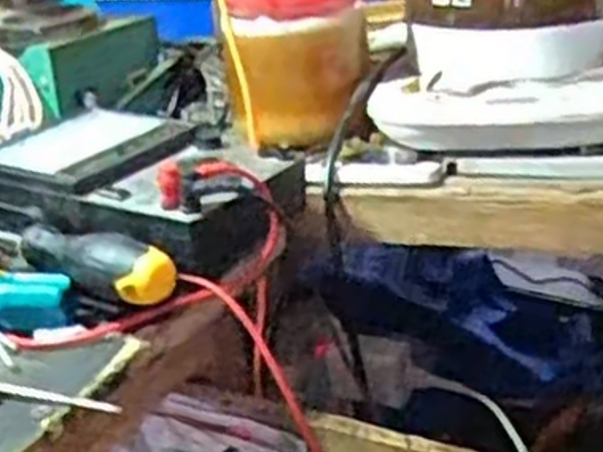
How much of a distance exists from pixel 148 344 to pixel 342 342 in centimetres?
21.2

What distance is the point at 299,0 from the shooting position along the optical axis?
2.182 feet

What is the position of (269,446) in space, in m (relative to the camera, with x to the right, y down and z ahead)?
(-0.017, 0.118, 0.568)

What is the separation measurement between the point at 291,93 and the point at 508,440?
0.858 ft

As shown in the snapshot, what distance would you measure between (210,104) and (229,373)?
23.1 centimetres

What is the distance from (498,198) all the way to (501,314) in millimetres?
368

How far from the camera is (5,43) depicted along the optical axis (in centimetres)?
73.8

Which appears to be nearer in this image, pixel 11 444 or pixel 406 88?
pixel 11 444

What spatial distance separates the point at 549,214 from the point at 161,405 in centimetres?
24.0

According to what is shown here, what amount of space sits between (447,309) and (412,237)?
33.2 cm

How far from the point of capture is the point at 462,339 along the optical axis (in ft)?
3.086

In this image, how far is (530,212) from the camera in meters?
0.589

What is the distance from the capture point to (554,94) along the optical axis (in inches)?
24.69

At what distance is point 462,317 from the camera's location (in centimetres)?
94.4

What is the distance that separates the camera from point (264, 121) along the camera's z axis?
67.0 cm

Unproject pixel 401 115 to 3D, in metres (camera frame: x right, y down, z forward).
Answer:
(0.059, -0.064, 0.629)

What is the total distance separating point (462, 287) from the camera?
37.57 inches

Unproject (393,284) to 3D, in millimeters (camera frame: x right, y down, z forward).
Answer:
(82, 52, 948)

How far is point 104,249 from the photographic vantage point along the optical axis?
19.67 inches
